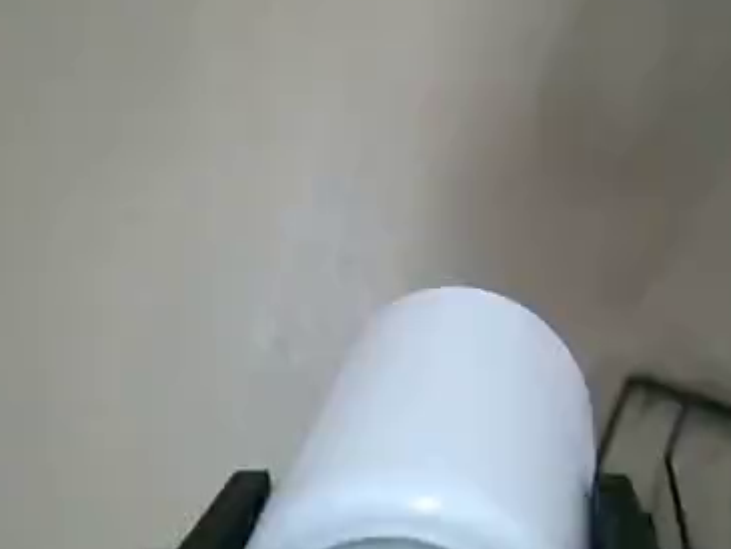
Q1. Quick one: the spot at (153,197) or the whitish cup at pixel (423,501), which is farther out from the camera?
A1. The spot at (153,197)

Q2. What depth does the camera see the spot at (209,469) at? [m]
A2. 0.394 m

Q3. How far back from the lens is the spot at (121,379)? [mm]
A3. 393 mm

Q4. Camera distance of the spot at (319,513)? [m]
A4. 0.121 m

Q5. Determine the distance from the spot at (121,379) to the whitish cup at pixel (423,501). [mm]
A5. 302 mm

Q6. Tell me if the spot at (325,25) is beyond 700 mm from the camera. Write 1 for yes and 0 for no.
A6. 0

